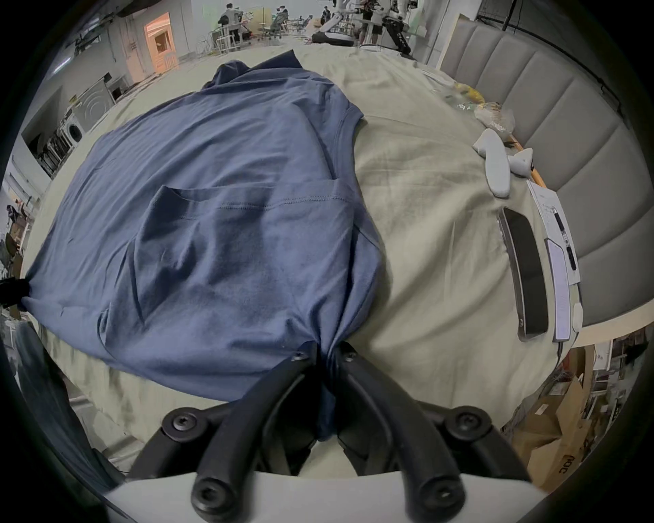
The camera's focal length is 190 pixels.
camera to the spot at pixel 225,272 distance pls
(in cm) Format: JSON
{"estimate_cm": 12.6}
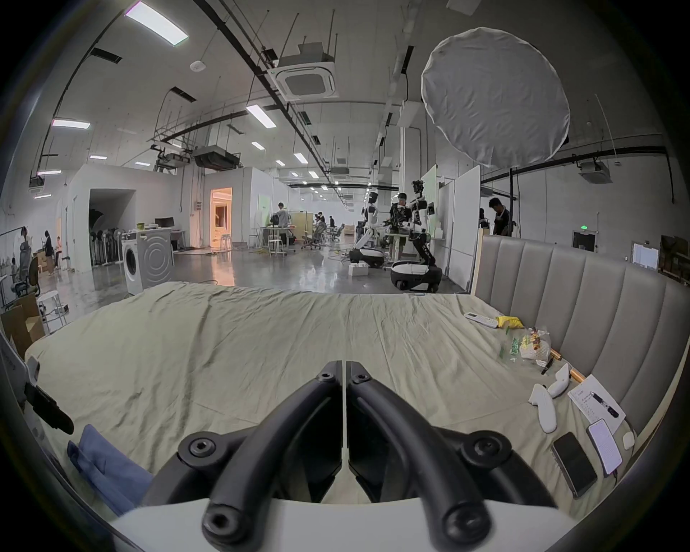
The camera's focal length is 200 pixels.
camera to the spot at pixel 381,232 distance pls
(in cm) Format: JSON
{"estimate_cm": 446.6}
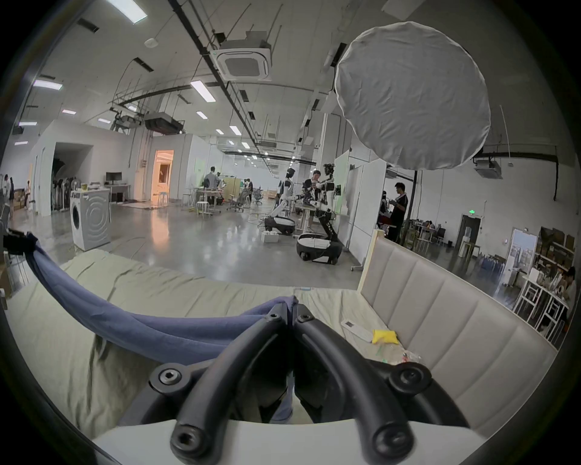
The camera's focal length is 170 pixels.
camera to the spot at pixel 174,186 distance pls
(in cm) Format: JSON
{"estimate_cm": 576.3}
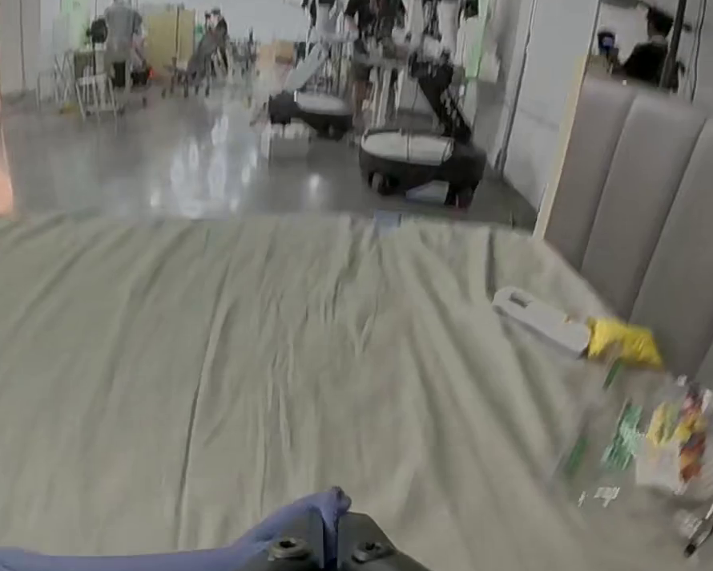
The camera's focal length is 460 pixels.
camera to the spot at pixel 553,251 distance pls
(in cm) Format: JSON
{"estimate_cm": 84.1}
